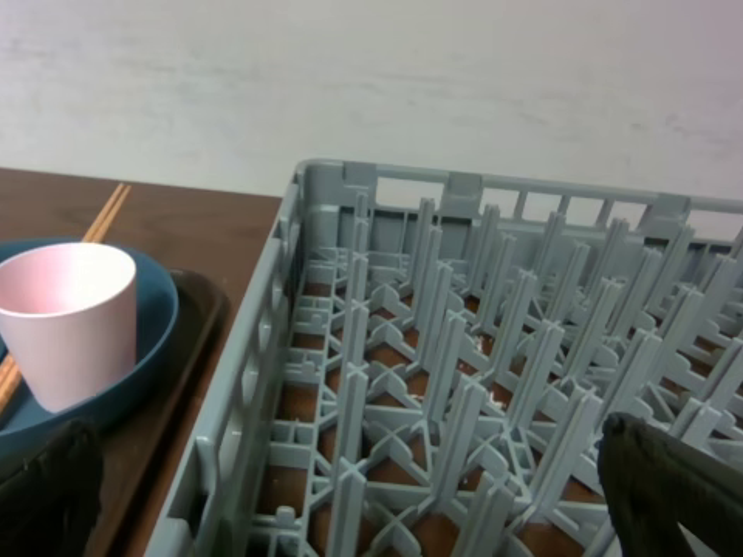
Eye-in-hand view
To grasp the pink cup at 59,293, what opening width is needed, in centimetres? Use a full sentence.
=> The span of the pink cup at 59,293 from edge to edge is 7.0 centimeters.
